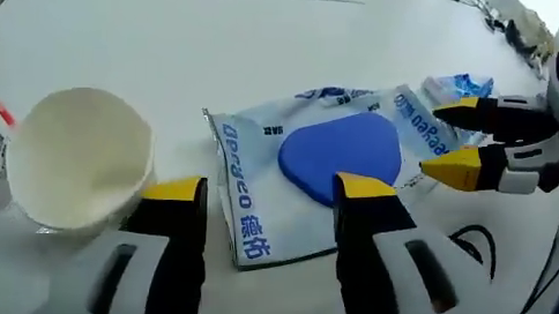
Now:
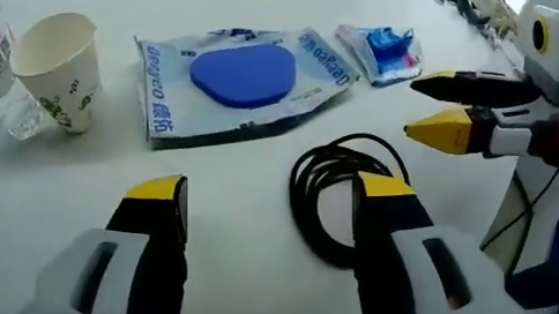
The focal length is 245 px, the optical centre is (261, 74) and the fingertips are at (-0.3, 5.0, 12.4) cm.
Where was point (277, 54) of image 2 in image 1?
[377, 127]
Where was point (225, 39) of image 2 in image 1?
[314, 104]
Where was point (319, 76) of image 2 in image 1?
[422, 155]
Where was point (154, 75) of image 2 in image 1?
[238, 174]
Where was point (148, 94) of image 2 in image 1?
[233, 204]
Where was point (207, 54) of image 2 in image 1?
[297, 132]
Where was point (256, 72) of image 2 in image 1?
[358, 154]
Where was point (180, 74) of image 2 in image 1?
[267, 163]
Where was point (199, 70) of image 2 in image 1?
[290, 158]
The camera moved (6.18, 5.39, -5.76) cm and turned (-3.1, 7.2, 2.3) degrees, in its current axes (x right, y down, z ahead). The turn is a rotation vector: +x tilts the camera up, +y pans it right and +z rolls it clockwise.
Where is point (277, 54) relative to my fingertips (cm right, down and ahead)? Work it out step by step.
Same point in image 1: (377, 127)
Lens distortion: too large to triangulate
Estimated depth: about 26.6 cm
Right of the camera = (x - centre x) * depth / focal length = (277 - 261) * 26.6 / 245 = 1.7 cm
Down from the camera = (y - centre y) * depth / focal length = (54 - 74) * 26.6 / 245 = -2.2 cm
Offset = (right, down, depth) - fingertips = (1.7, -2.2, 26.6) - (-0.3, 5.0, 12.4) = (2.0, -7.2, 14.2) cm
Would the fingertips close on that exact spot? no
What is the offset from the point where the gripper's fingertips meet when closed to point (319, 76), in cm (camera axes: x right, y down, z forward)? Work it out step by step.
Same point in image 1: (422, 155)
Lens distortion: too large to triangulate
Estimated depth: about 25.9 cm
Right of the camera = (x - centre x) * depth / focal length = (319 - 261) * 25.9 / 245 = 6.1 cm
Down from the camera = (y - centre y) * depth / focal length = (76 - 74) * 25.9 / 245 = 0.2 cm
Offset = (right, down, depth) - fingertips = (6.1, 0.2, 25.9) - (-0.3, 5.0, 12.4) = (6.4, -4.8, 13.5) cm
Would the fingertips close on that exact spot? no
